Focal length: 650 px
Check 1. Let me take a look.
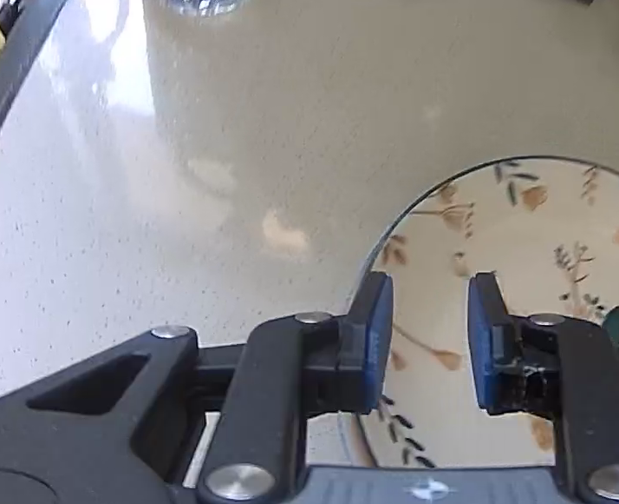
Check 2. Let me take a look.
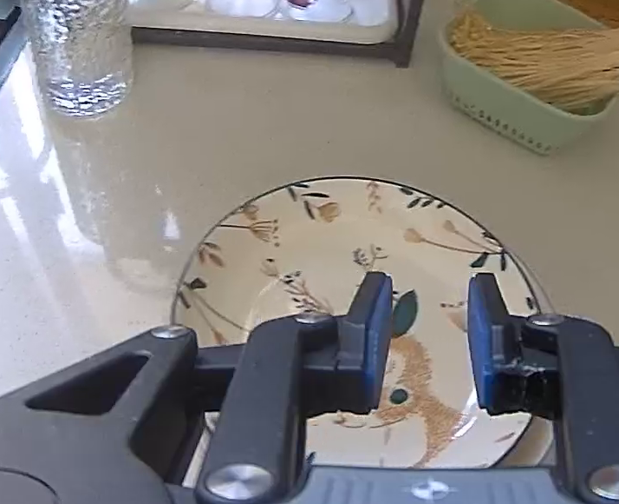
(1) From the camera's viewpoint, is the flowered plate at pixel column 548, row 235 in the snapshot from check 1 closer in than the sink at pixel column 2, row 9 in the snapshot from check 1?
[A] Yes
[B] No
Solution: A
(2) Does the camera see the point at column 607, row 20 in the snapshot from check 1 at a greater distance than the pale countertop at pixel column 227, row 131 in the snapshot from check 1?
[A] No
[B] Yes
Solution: B
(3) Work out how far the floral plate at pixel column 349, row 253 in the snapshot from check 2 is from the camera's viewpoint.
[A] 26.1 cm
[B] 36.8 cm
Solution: B
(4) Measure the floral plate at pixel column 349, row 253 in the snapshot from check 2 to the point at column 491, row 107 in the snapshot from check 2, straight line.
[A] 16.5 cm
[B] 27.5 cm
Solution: A
